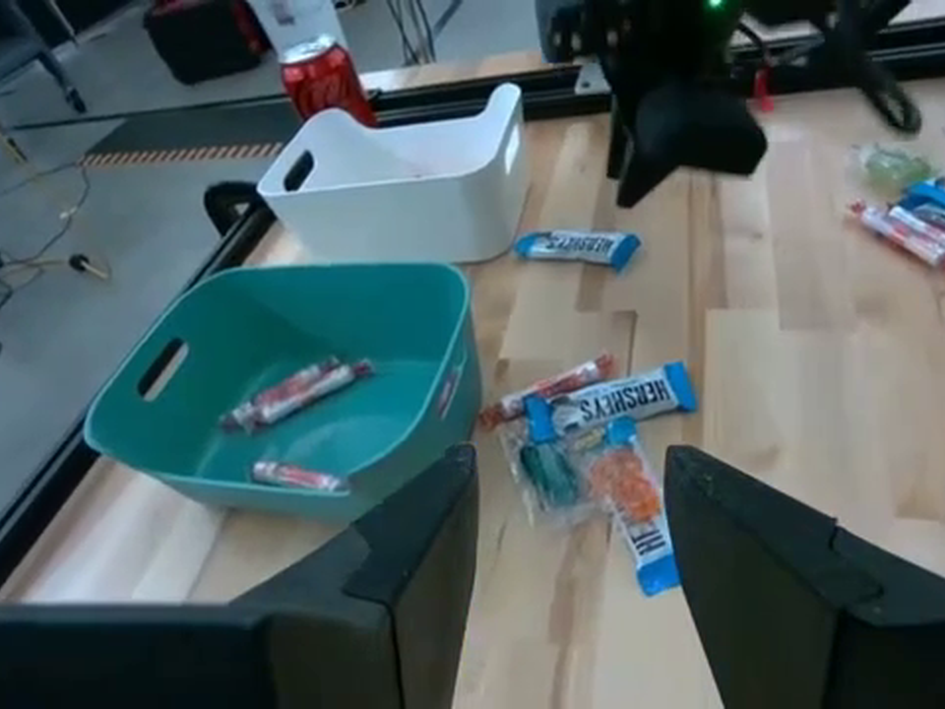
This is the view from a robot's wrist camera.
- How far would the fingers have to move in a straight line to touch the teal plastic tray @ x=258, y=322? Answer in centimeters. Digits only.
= 37.6
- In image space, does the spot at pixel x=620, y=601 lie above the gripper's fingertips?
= no
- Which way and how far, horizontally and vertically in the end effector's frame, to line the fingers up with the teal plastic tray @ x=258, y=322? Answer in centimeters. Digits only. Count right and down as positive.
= [-18.6, 6.8]
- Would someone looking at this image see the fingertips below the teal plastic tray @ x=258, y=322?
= yes
